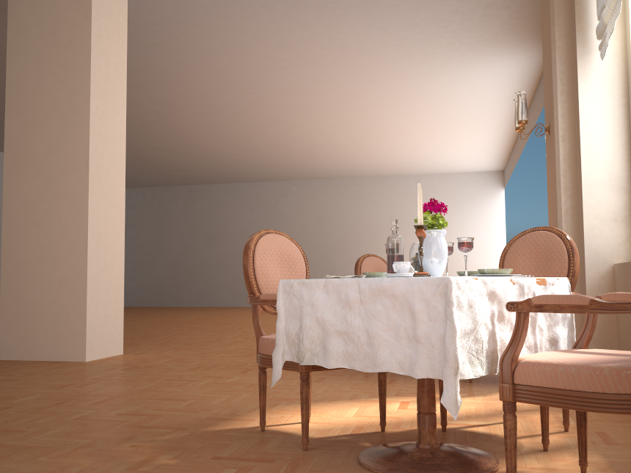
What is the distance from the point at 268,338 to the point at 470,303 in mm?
1073

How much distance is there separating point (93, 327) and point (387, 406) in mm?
3311

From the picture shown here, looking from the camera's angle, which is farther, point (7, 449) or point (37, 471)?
point (7, 449)

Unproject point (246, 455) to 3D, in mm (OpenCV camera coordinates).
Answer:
(-265, 847, 2505)

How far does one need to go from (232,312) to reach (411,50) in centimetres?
932

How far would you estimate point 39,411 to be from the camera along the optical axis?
3.40 m

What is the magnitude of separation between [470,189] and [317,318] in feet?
58.5

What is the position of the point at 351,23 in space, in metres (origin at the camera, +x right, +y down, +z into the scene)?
(0.46, -2.73, 8.33)

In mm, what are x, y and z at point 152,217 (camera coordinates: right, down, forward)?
(-5447, -636, 21580)

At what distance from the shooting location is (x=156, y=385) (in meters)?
4.30

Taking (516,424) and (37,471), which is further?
(37,471)

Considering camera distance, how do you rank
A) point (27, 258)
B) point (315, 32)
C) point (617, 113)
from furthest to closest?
point (315, 32)
point (27, 258)
point (617, 113)

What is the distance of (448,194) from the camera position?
19.6 m

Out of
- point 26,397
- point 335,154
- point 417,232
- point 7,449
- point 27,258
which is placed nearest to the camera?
point 417,232

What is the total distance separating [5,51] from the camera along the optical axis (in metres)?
9.14

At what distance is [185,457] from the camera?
248cm

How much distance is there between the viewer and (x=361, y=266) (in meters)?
5.60

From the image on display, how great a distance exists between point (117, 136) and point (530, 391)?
530cm

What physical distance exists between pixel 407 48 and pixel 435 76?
144cm

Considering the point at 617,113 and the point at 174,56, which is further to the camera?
the point at 174,56

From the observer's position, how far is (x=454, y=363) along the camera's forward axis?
6.20 ft

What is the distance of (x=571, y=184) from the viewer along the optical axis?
514 cm

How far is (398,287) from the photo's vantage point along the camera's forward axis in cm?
206
